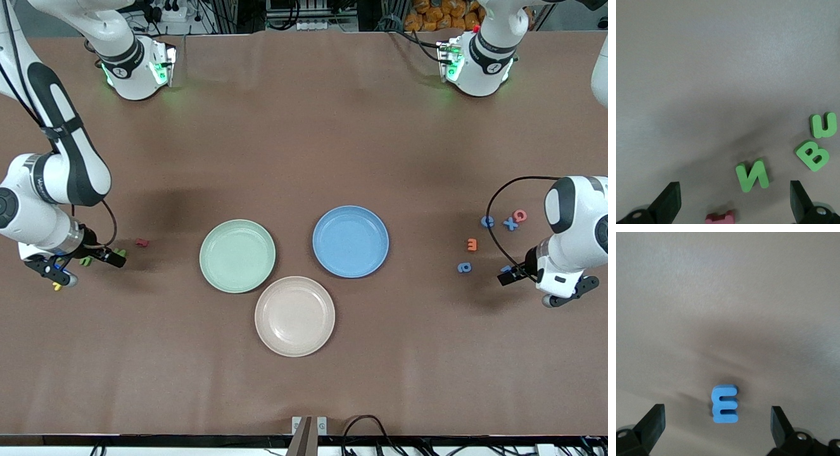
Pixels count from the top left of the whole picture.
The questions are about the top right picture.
The dark red letter at <720, 219>: left or right of the hand?
left
Along the gripper's pointing direction, would the dark red letter at <720, 219> lie beyond a 2 cm advance?
Yes
you need to point at the dark red letter at <720, 219> - up or down in your camera picture?
down
